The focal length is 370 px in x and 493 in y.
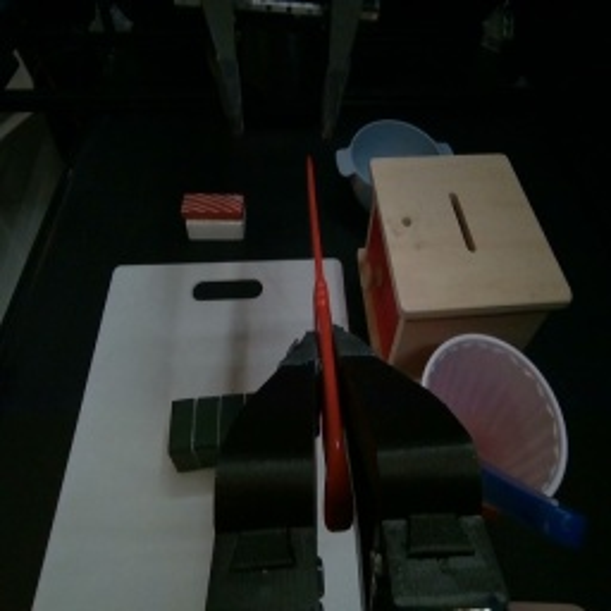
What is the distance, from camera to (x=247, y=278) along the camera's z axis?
0.448m

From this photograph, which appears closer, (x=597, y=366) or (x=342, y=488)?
(x=342, y=488)

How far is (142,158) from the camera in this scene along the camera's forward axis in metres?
0.543

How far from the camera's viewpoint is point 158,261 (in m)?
0.455

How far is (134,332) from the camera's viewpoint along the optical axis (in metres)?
0.406

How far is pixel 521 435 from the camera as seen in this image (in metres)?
0.291

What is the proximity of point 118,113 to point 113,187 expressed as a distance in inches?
5.44

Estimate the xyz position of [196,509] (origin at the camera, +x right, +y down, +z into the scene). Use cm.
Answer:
(-9.8, 13.4, 32.6)

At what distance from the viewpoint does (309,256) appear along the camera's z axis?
1.537ft

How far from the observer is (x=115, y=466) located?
340 millimetres

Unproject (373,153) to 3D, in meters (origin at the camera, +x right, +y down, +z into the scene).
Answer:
(0.094, -0.163, 0.532)

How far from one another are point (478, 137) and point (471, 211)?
0.312 meters

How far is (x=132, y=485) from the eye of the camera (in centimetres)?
33.3

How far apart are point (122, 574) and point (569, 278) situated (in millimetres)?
550

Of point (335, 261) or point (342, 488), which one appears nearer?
point (342, 488)

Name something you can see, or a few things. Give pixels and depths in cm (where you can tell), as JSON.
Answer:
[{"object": "white cutting board", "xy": [144, 359], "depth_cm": 39.3}, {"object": "red-and-white toy", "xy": [215, 215], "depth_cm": 45.4}, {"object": "dark green sushi roll", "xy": [220, 426]}]

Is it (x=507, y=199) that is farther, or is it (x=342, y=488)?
(x=507, y=199)

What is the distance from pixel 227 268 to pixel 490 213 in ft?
0.954
